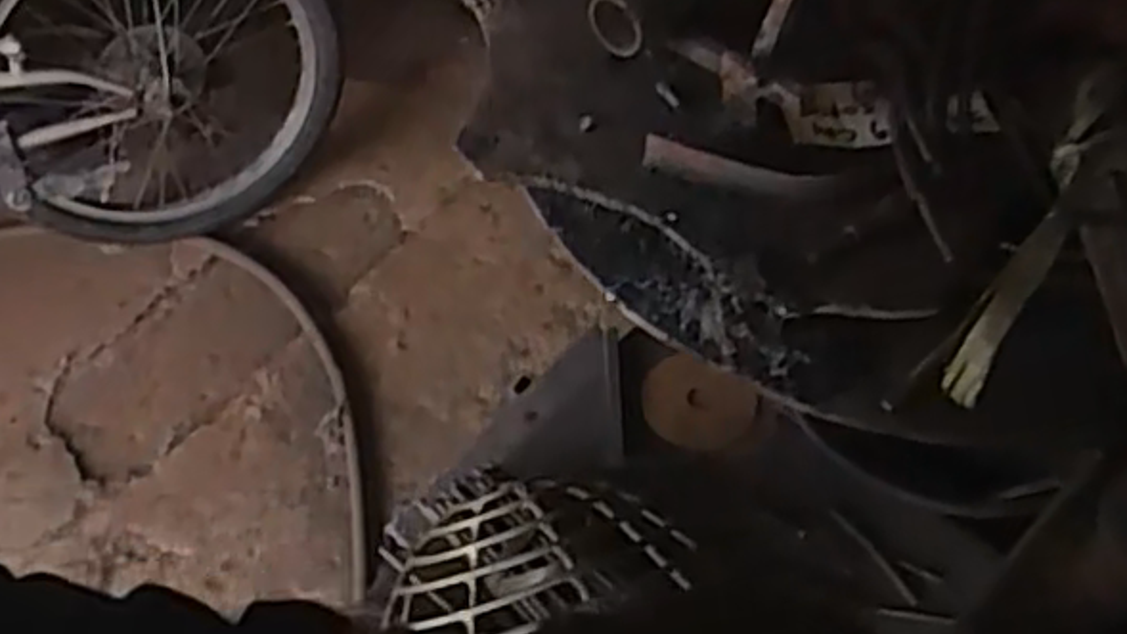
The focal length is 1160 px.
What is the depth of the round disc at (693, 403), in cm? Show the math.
Edge pixels: (641, 403), (760, 403)
True size ≈ 8.2 cm
Apparent size = 760 - 641 = 119 px
Distance from the camera = focal length × true size / apparent size = 1160 × 8.2 / 119 = 79.9 cm
